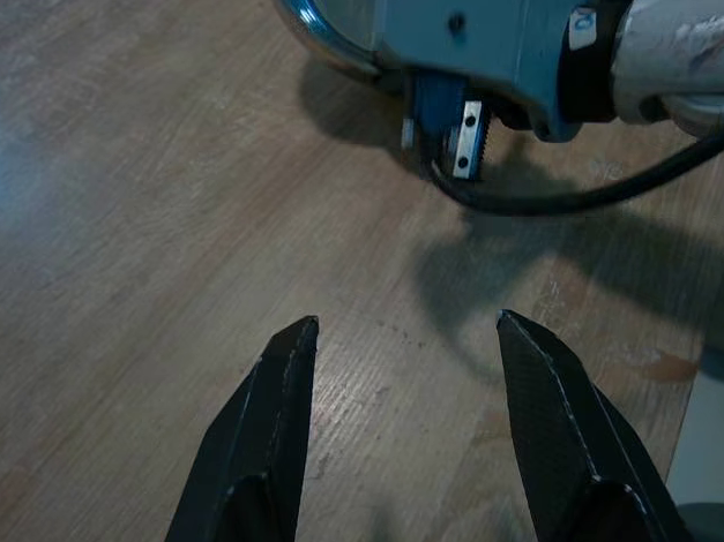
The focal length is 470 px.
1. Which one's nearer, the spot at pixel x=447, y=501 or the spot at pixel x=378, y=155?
spot at pixel x=447, y=501
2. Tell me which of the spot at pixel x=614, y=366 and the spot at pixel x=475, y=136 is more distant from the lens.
spot at pixel x=614, y=366
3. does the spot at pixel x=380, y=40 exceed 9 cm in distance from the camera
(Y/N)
Y
